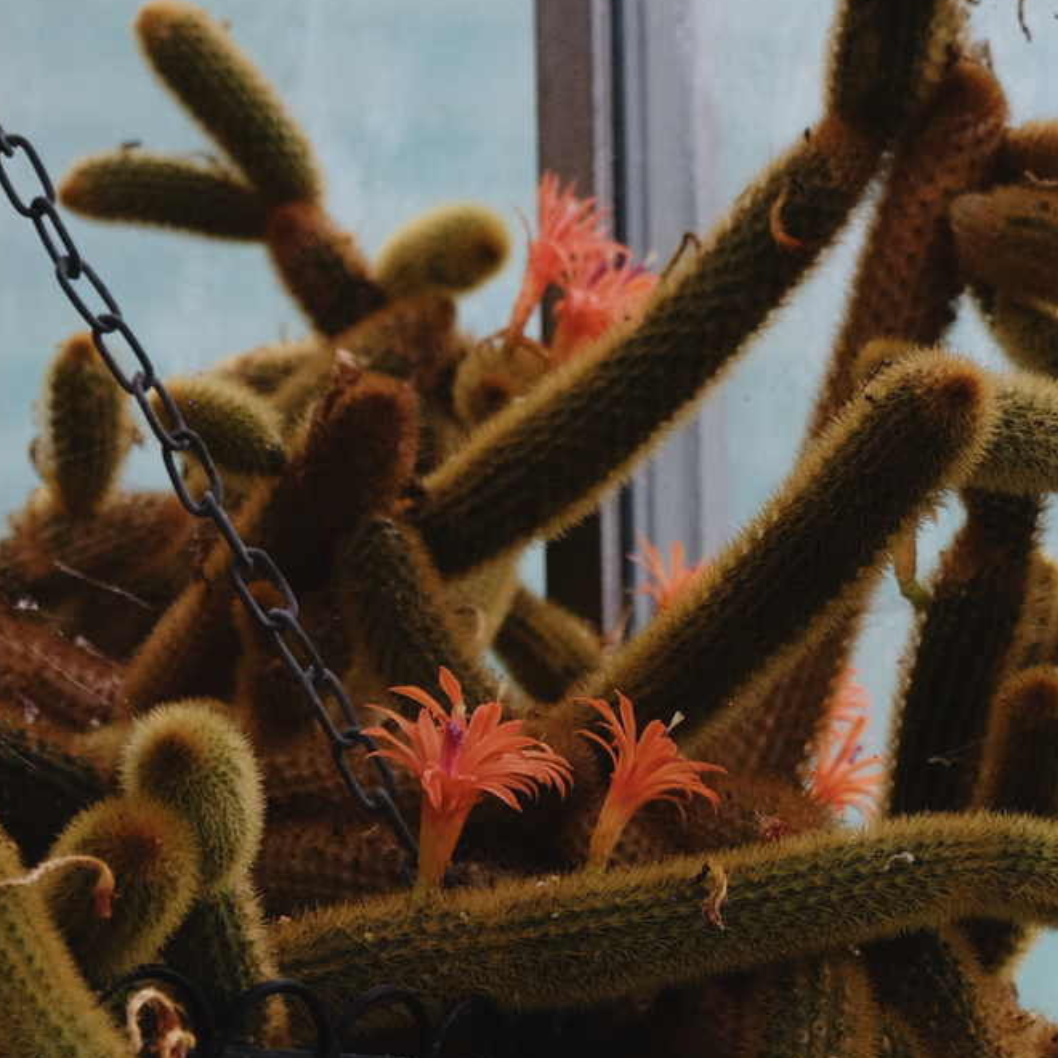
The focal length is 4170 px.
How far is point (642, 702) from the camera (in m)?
1.047
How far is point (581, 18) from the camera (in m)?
1.394
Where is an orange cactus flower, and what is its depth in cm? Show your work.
Pixel: (462, 763)
Opposite edges: (399, 686), (500, 802)
Apparent size = sqrt((500 - 399)^2 + (802 - 686)^2) = 154 px
Real size: about 3.6 cm
Depth = focal length * real size / apparent size = 4170 * 3.6 / 154 = 97.5 cm
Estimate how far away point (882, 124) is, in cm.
110.2
